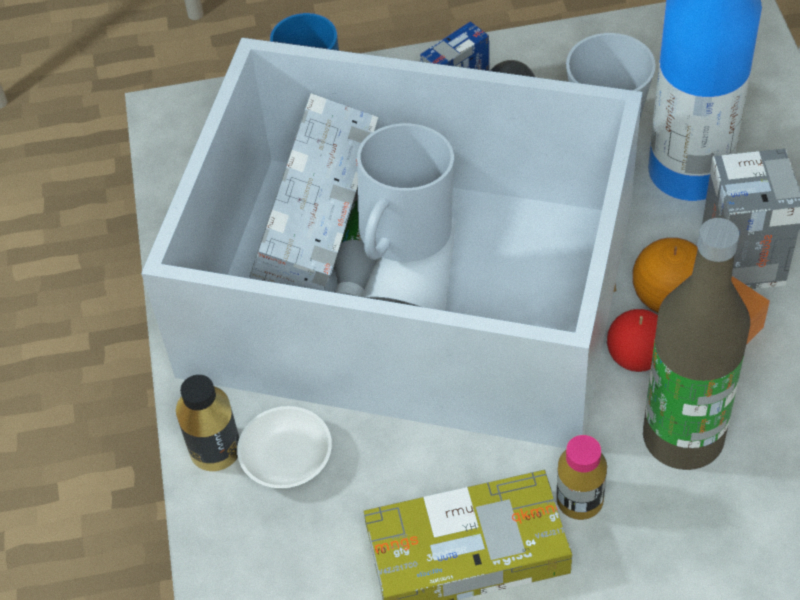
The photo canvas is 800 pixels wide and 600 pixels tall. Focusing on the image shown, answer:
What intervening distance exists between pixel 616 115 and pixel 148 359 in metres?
1.052

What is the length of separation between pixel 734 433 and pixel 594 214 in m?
0.287

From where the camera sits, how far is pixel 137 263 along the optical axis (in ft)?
7.915

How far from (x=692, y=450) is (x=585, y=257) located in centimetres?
26.1

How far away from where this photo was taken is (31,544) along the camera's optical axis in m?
2.131

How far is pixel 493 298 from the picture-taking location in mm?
1530

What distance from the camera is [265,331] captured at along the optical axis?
139.0 cm

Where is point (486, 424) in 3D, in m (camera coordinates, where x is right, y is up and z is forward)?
(0.080, -0.116, 1.427)

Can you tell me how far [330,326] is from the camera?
1.357 m

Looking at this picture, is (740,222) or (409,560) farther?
(740,222)

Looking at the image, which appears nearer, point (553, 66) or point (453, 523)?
point (453, 523)

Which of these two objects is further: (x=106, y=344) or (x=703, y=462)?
(x=106, y=344)

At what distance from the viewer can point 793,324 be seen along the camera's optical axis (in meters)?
1.494

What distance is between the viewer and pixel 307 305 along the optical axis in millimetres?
1339

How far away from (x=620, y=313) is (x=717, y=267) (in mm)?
320

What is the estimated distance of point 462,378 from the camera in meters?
1.373

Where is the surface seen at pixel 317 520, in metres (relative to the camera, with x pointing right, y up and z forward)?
(-0.075, -0.201, 1.398)
